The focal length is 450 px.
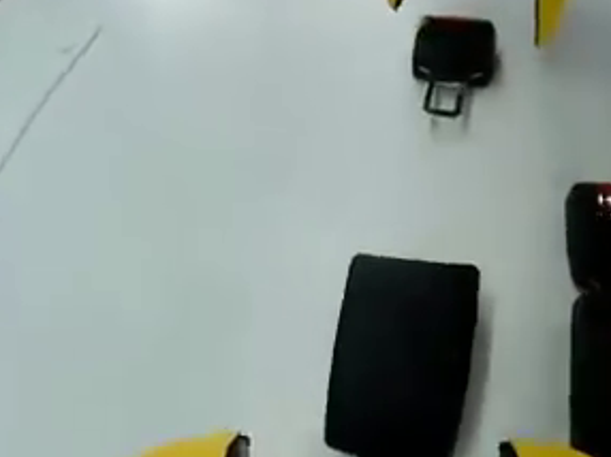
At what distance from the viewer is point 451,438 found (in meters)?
0.143

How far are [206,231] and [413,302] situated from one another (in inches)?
4.82

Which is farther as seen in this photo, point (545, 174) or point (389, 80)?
point (389, 80)

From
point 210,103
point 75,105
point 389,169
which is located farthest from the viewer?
point 75,105

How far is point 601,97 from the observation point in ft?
0.759

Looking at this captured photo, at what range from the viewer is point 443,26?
0.833 ft

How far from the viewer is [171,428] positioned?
0.184 meters

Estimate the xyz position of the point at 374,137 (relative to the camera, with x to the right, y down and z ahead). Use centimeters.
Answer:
(3.8, -5.1, 24.8)

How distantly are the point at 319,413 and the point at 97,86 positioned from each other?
0.324 meters

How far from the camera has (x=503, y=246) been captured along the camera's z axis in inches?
7.69

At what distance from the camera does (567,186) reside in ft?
0.669

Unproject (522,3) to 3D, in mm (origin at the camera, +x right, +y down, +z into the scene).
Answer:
(167, -181, 300)

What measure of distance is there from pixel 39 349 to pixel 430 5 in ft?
1.176

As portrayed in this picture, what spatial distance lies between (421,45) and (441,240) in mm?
127

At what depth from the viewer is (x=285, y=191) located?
241 mm

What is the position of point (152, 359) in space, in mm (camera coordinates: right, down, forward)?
(-75, 63, 205)

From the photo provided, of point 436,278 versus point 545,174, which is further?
point 545,174

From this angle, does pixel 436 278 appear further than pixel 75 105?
No

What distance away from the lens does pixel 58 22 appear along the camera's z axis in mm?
481

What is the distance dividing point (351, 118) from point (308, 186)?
5.3 cm

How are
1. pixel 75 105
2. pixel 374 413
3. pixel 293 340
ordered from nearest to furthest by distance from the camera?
pixel 374 413
pixel 293 340
pixel 75 105

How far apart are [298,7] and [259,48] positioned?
0.060 meters

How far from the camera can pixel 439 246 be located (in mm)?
204
